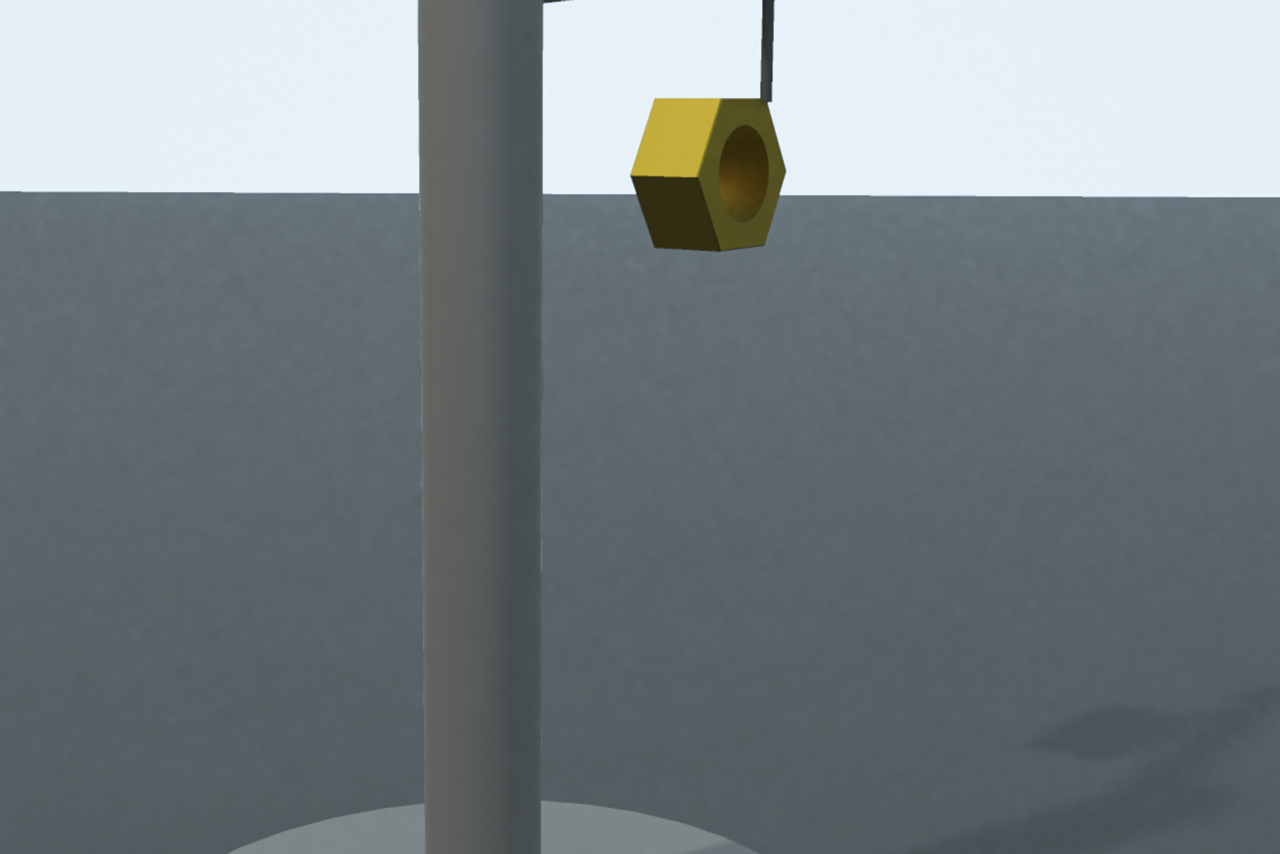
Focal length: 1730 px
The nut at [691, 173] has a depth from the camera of 0.356 m.
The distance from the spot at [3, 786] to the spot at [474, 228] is 0.228 m.
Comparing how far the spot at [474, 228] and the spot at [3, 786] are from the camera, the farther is the spot at [3, 786].
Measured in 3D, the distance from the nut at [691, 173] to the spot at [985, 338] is 1.092 m.
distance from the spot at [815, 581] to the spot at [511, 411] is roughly 0.357 m
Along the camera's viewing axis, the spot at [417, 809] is 0.384 m out.
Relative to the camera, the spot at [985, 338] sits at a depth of 1.414 m.
